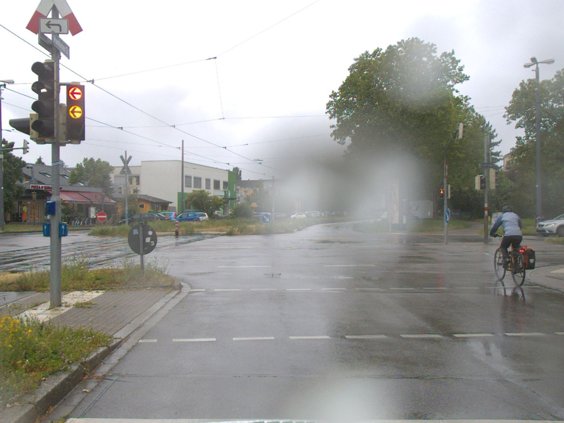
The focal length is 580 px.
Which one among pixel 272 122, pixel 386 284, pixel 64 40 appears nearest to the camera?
pixel 64 40

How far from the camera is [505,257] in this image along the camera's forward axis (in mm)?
12932

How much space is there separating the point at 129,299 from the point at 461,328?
521cm

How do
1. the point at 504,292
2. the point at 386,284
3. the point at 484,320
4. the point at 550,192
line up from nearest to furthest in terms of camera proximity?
1. the point at 484,320
2. the point at 504,292
3. the point at 386,284
4. the point at 550,192

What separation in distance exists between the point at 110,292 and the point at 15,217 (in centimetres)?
5748

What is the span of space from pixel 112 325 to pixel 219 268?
753cm

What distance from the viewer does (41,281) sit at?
10.9 meters

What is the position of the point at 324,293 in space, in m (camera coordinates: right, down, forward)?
(0.78, 1.43, 10.67)

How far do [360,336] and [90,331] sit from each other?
10.3 feet

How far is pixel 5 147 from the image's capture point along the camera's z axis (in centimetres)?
5006

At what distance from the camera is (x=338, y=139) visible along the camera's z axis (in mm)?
55041

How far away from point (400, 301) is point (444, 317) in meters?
1.51

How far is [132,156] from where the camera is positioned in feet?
126

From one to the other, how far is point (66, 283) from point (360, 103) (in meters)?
41.9

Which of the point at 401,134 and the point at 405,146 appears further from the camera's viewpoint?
the point at 405,146

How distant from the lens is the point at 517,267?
39.7 feet

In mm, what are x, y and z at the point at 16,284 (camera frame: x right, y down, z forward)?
(-5296, 1378, 11330)

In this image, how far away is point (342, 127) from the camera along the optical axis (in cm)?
5455

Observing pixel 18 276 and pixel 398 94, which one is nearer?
pixel 18 276

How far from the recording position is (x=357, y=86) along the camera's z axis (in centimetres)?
5056

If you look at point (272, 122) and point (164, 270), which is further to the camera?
point (272, 122)

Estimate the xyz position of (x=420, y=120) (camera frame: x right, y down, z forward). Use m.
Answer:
(12.25, -7.62, 51.18)

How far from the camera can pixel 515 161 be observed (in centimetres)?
4550
